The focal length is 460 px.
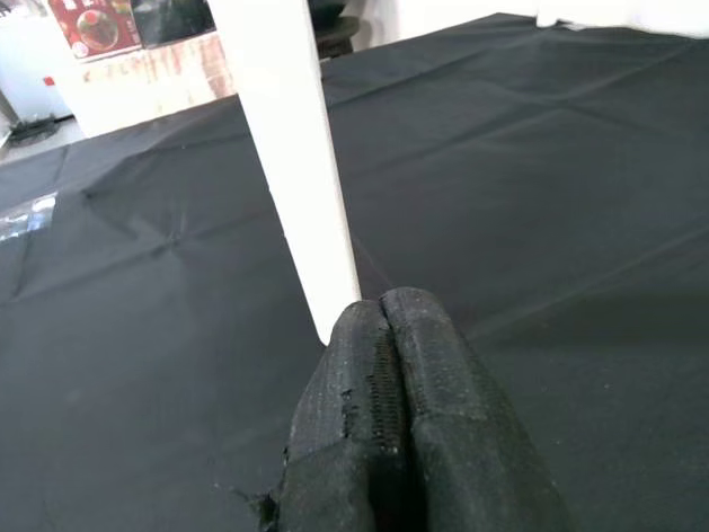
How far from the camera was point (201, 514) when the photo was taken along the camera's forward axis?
0.17 m

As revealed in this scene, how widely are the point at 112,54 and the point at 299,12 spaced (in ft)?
4.50

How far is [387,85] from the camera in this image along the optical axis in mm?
526

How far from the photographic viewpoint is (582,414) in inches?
7.12

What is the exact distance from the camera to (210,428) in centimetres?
19.7

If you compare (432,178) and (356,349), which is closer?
(356,349)

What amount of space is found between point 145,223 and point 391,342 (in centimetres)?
33.2

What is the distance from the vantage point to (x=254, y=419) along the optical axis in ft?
0.64

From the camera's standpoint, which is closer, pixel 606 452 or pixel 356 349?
pixel 356 349

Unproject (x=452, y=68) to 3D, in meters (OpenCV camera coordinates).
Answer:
(0.114, -0.229, 0.538)

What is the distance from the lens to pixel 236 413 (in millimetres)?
200

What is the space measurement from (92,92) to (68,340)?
1.22 m

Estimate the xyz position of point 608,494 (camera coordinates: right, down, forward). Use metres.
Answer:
(0.086, 0.077, 0.157)

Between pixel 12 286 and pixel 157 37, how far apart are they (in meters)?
1.12

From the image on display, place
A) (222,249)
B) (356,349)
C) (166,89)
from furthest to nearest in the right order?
(166,89) > (222,249) > (356,349)

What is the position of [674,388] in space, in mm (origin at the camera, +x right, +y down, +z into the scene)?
(126, 48, 182)

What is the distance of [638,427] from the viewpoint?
173 mm

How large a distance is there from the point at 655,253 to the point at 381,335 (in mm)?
224

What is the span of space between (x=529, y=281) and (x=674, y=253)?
7.5 centimetres

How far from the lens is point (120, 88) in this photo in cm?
125.4

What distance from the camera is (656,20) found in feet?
1.70

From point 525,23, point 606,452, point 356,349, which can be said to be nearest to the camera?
point 356,349

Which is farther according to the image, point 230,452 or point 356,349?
point 230,452
